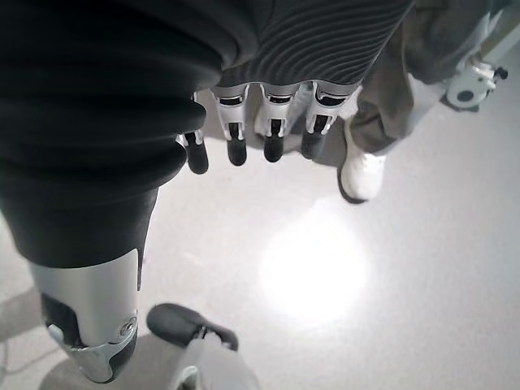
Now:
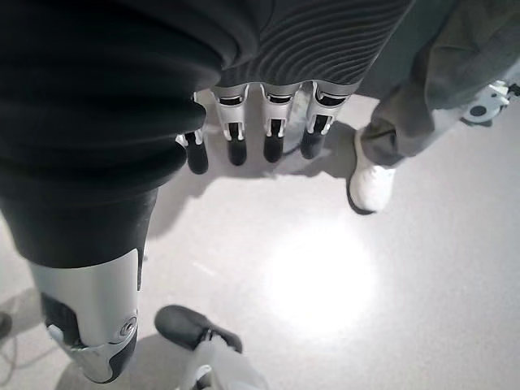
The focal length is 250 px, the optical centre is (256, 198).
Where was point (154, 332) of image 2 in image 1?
[147, 331]
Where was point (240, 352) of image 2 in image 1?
[235, 348]
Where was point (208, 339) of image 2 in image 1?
[201, 336]
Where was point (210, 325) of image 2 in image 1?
[204, 322]
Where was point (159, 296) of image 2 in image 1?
[151, 294]
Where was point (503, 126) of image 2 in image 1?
[490, 111]
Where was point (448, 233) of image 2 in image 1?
[439, 219]
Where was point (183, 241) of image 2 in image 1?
[173, 238]
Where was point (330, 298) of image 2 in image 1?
[325, 289]
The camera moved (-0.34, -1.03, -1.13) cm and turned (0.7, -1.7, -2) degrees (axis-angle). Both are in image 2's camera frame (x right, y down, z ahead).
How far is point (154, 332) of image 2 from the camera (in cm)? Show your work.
Same point in image 1: (147, 331)
Lens distortion: small
With the camera's turn undone = (147, 331) rotated by (-0.7, 1.7, 2) degrees = (150, 329)
Disparity in x = 150 - 154 = -4 px, too small to triangulate
Depth ≈ 56.0 cm
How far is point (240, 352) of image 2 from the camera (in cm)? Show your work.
Same point in image 1: (235, 348)
Lens distortion: small
With the camera's turn undone = (235, 348) rotated by (-0.7, 1.7, 2) degrees = (237, 351)
Disparity in x = 237 - 240 = -3 px, too small to triangulate
Depth ≈ 53.8 cm
